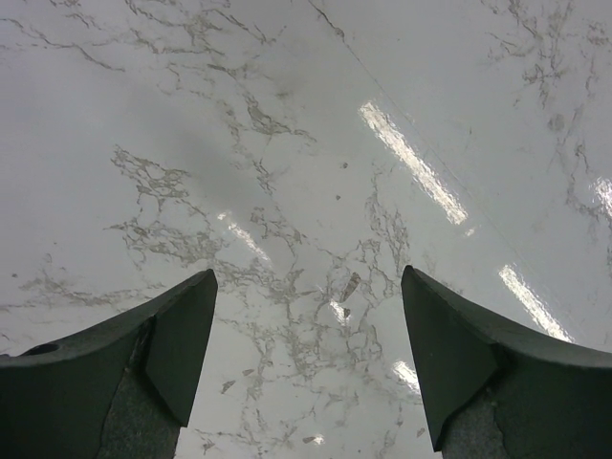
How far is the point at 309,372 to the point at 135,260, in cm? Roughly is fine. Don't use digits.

sixteen centimetres

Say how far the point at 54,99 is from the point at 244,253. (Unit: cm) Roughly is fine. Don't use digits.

fifteen centimetres

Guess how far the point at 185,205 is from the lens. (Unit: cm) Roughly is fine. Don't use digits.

twenty-five centimetres

